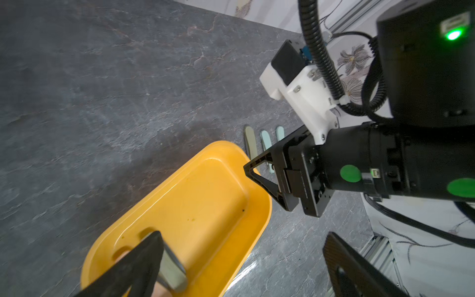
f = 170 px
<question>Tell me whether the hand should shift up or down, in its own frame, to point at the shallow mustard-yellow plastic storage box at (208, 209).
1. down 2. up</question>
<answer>1.</answer>
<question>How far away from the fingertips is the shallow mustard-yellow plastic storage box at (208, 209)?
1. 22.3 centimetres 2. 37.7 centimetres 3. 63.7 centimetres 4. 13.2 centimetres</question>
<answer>1.</answer>
